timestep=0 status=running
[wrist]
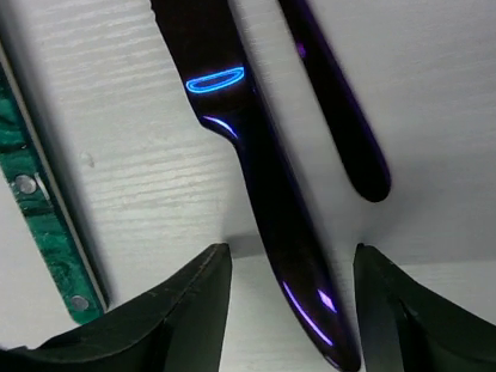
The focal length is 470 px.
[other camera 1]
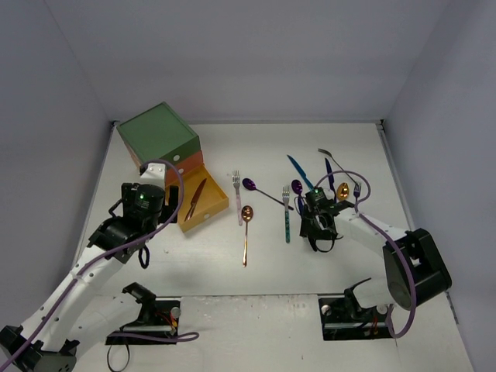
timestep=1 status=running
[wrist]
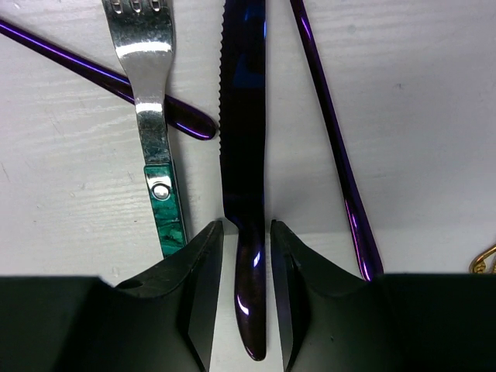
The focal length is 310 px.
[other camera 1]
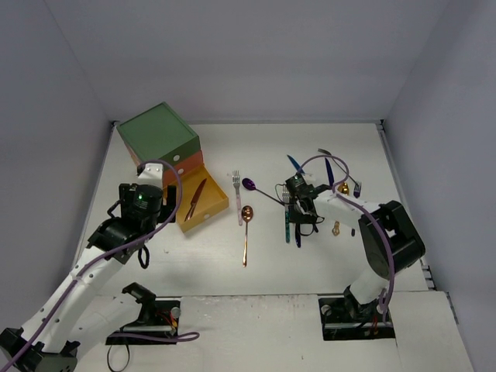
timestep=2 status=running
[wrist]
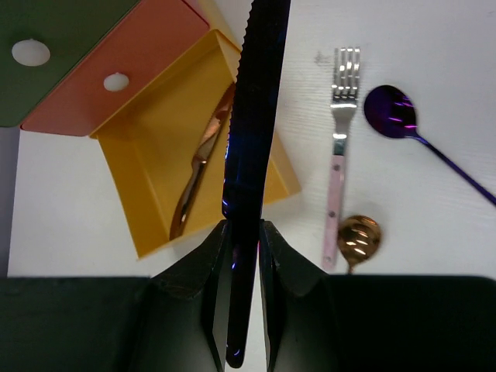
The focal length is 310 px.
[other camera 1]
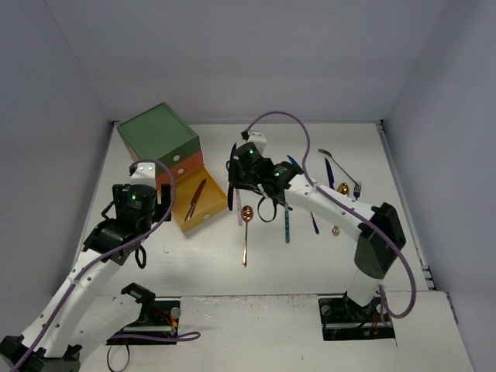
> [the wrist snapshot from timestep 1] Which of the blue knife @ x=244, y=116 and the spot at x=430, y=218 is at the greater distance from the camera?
The spot at x=430, y=218
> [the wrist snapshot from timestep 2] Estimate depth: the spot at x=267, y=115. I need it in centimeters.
12.1 cm
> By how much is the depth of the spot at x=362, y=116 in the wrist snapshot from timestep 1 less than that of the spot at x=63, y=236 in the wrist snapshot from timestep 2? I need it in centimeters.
34.0 cm
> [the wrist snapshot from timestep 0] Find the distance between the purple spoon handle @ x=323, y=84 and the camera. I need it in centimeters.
12.3 cm
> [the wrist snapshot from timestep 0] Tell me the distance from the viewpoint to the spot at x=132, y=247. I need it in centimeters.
15.9 cm
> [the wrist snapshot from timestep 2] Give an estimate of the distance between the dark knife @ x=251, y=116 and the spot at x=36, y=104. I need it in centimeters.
22.3 cm
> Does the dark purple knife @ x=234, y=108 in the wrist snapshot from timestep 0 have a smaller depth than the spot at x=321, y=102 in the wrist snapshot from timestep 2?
Yep
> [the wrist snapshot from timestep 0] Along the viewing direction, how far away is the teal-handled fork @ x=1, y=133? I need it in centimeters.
13.5 cm
